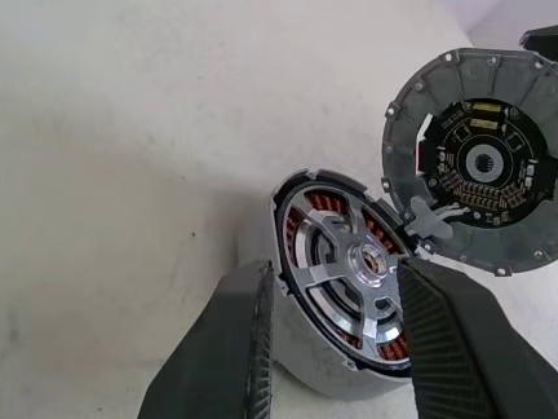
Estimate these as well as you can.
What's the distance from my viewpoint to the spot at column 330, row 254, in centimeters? 20.0 cm
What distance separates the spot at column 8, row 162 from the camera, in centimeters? 17.2 cm
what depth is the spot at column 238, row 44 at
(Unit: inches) 12.0 in
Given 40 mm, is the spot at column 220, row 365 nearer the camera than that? no
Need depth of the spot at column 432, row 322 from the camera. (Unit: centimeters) 8.0 cm
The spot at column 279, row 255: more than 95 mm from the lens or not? yes
